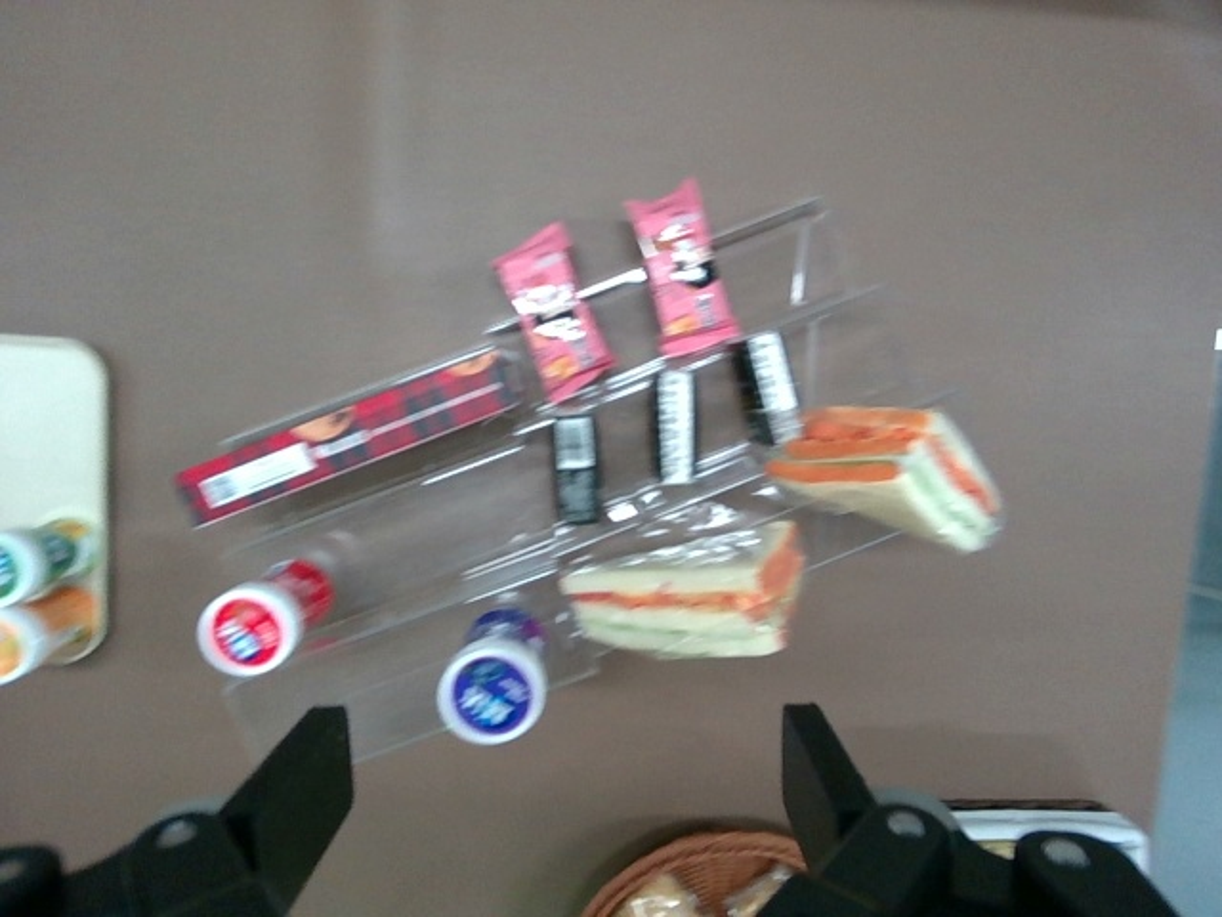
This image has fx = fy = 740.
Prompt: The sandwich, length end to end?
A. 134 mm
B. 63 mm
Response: A

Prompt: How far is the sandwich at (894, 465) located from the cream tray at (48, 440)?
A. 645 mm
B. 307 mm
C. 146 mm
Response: A

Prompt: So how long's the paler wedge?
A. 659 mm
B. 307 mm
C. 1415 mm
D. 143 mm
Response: D

